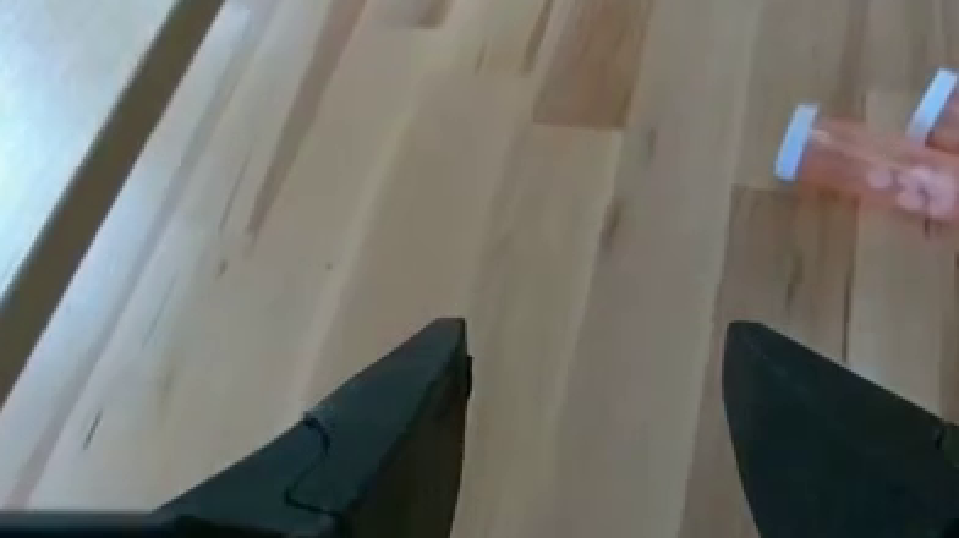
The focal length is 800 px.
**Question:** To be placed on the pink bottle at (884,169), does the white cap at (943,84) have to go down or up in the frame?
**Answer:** down

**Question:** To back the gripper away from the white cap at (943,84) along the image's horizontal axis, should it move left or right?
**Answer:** left

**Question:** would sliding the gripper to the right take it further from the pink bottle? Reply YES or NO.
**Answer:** NO

